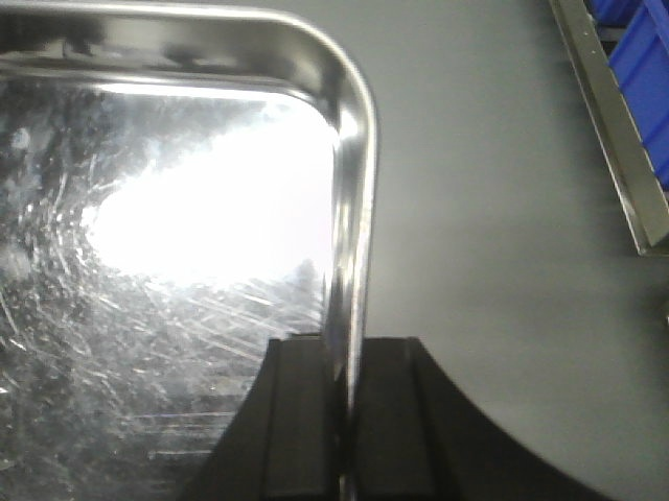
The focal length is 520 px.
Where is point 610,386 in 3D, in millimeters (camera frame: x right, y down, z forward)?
(529, 292, 999)

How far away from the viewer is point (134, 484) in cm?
14.0

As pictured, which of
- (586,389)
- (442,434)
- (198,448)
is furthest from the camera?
(586,389)

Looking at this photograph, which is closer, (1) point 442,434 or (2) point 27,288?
(1) point 442,434

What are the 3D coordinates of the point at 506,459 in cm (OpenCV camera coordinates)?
(2.4, 3.1, 7.2)

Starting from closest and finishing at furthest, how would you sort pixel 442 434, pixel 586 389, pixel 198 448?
pixel 442 434, pixel 198 448, pixel 586 389

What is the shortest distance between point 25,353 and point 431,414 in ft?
0.395

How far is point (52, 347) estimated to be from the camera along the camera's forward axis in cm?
14.6

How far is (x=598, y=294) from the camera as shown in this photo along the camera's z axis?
1.043 metres

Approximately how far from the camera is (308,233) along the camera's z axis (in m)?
0.152

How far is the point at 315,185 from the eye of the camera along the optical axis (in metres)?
0.155

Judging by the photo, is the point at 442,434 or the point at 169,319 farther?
the point at 169,319

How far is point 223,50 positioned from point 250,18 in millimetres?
12

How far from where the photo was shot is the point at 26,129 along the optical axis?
0.156 metres

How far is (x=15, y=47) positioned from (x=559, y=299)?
3.463ft

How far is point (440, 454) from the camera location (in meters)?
0.075

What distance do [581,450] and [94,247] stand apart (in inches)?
41.52

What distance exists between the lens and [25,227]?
0.152 m

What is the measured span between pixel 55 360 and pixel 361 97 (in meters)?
0.116

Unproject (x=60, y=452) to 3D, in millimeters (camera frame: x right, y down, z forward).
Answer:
(-75, 60, 142)

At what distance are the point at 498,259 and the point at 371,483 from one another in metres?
1.042

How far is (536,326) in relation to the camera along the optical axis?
3.377 ft

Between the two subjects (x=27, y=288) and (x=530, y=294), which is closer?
(x=27, y=288)
